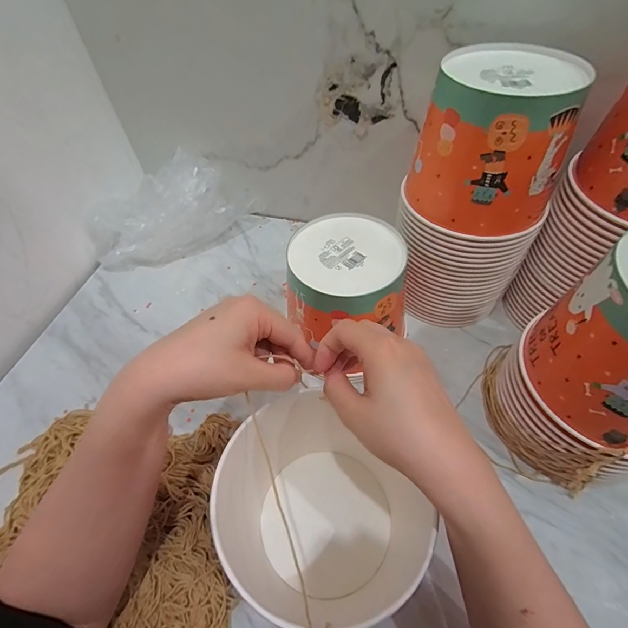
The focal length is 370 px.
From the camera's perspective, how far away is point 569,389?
0.32 meters

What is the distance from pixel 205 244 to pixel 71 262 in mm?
201

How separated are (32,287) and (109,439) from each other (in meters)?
0.40

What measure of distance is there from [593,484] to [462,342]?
20.0 cm

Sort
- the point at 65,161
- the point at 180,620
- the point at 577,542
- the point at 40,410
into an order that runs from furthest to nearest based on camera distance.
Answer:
the point at 65,161
the point at 40,410
the point at 577,542
the point at 180,620

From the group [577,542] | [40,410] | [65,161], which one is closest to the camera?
[577,542]

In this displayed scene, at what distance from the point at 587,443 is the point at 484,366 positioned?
0.16 m

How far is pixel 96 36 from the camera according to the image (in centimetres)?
50.2

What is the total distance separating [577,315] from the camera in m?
0.30

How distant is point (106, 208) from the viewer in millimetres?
585

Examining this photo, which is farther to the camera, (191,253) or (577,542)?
(191,253)

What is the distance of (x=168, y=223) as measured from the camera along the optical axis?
563 millimetres

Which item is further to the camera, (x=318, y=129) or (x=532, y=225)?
(x=318, y=129)

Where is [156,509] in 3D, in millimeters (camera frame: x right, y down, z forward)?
(-154, 191, 364)

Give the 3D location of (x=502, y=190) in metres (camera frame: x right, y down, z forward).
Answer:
(0.179, -0.118, 0.355)

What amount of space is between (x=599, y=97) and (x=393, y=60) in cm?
22.5

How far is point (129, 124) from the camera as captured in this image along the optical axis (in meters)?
0.59

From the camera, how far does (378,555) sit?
35.7 centimetres

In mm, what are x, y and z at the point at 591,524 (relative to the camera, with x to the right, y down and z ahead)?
(274, 208, 367)

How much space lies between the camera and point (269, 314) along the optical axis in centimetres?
27.9

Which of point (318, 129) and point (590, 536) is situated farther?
point (318, 129)

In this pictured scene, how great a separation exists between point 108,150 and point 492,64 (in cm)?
53.7

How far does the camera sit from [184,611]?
1.074 feet
